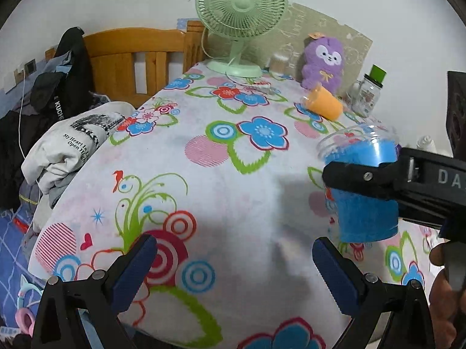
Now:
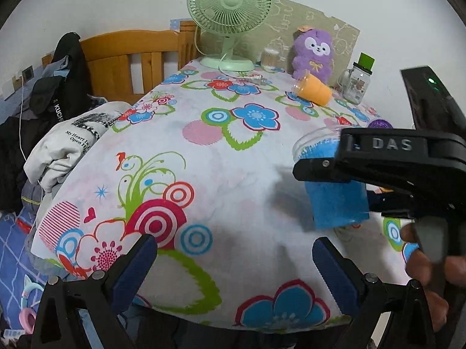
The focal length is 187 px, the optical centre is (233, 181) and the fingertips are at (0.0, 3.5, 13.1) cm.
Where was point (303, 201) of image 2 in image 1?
[310, 235]
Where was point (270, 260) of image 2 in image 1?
[273, 297]
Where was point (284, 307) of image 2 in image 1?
[282, 343]
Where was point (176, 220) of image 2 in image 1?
[177, 255]
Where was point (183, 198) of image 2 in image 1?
[184, 230]
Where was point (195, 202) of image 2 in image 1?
[197, 235]
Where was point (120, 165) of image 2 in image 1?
[117, 186]
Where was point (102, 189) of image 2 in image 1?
[98, 213]
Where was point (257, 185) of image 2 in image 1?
[262, 217]
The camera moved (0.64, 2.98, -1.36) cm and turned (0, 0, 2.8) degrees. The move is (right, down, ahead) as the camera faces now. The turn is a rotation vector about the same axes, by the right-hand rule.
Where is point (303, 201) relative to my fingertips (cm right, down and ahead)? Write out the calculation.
Same point in image 1: (310, 235)
Lens distortion: too large to triangulate
Depth by eye ≈ 19.2 cm
Right of the camera ≈ 7.6 cm
Down from the camera ≈ 2.2 cm
Offset = (right, down, depth) - fingertips = (7.6, 2.2, 19.2) - (0.0, 3.5, 13.1) = (7.6, -1.3, 6.1) cm
Between the fingers? no
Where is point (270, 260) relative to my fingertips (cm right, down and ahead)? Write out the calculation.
Same point in image 1: (273, 297)
Lens distortion: too large to triangulate
Depth by eye ≈ 14.5 cm
Right of the camera ≈ 3.1 cm
Down from the camera ≈ 6.6 cm
Offset = (right, down, depth) - fingertips = (3.1, 6.6, 14.5) - (0.0, 3.5, 13.1) = (3.1, 3.1, 1.4) cm
Between the fingers? no
